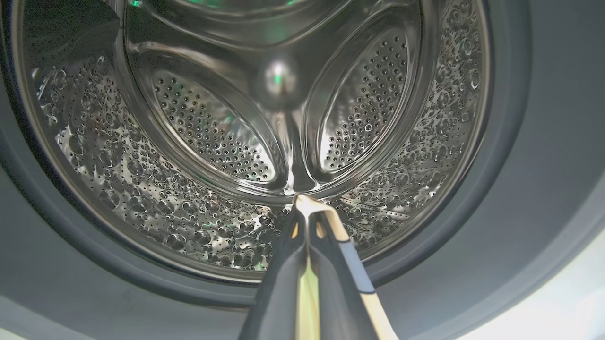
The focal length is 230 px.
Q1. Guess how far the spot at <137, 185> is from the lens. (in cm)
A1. 35.5 centimetres

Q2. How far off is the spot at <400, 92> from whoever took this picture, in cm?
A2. 42.8 centimetres

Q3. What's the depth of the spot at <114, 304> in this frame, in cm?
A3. 15.3 centimetres

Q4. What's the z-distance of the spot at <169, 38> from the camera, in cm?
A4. 36.3 centimetres

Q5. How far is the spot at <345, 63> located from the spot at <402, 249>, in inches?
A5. 12.4 inches

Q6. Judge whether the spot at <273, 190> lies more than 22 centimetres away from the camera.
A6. yes

